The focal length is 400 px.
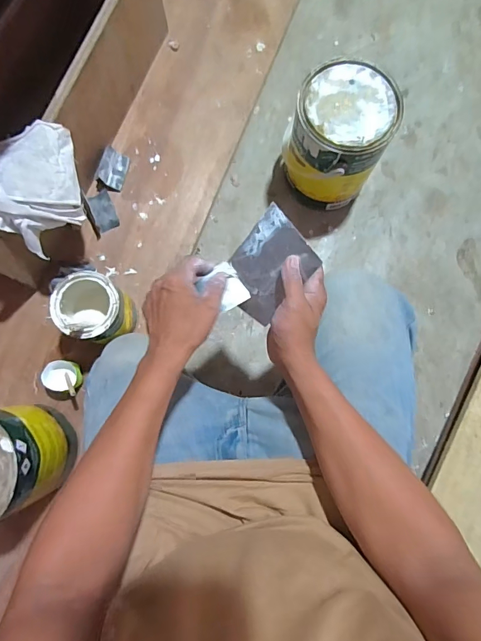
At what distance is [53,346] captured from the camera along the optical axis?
2.465 feet

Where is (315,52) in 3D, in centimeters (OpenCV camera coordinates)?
(16.2, -58.2, 87.8)

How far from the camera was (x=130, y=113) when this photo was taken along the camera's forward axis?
820 millimetres

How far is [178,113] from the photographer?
2.696 ft

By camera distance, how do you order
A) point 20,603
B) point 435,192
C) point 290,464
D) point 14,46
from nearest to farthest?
point 20,603
point 290,464
point 14,46
point 435,192

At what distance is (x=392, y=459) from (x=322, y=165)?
0.471 metres

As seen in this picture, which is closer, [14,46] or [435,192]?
[14,46]

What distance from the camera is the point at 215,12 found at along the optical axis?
859 mm

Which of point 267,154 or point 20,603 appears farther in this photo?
point 267,154

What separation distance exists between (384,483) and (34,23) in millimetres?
901

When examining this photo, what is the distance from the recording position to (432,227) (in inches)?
31.58

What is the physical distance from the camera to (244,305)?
48.3 cm

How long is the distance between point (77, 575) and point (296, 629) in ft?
0.558

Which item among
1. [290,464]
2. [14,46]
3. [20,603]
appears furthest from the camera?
[14,46]

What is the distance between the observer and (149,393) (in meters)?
0.392

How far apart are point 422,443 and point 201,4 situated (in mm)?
1002

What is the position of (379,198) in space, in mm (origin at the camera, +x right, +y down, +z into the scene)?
(280, -247, 813)

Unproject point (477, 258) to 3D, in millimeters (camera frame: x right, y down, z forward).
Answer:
(469, -123, 795)

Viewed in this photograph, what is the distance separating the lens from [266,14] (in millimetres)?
863

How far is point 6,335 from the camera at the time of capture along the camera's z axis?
74.8cm

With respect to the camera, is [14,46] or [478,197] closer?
[14,46]

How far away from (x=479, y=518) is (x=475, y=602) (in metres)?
0.468

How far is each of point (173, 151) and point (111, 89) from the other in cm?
15.0
